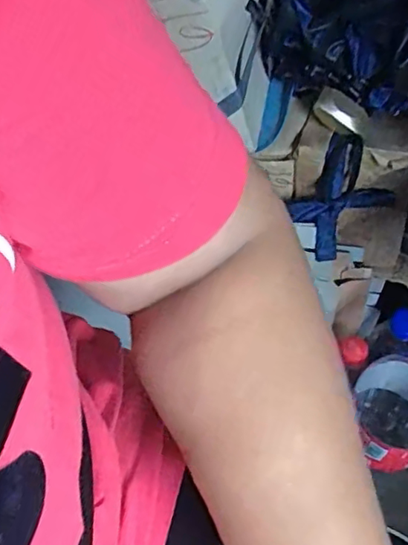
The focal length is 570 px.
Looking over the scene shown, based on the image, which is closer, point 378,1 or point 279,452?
point 279,452

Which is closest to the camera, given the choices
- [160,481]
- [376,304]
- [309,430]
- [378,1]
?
[309,430]

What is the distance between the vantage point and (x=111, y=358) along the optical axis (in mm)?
339

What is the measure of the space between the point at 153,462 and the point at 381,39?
1.345ft

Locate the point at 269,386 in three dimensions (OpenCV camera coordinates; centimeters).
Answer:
(2.5, 4.3, 21.5)

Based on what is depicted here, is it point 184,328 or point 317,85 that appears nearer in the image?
point 184,328

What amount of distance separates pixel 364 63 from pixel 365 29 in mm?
31

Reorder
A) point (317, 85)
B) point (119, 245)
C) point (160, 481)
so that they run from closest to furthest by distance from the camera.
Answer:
point (119, 245) < point (160, 481) < point (317, 85)

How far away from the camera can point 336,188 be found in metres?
0.543

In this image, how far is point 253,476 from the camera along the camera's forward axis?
20.7 cm

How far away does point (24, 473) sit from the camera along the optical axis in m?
0.151

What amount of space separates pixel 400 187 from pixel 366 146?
5.0cm

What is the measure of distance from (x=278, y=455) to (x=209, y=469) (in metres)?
0.033

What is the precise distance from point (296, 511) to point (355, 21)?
0.431 meters

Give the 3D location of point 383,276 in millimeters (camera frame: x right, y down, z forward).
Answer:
(192, 5, 615)

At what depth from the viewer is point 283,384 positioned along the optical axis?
0.712 feet

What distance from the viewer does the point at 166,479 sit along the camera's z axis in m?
0.286

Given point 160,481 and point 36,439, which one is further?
point 160,481

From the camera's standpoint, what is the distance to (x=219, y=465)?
216mm

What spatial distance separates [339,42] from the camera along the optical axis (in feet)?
1.685

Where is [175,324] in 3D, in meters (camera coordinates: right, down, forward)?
(-0.011, 0.021, 0.229)

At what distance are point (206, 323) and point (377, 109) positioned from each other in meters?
0.404

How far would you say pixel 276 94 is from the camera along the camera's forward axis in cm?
58.5
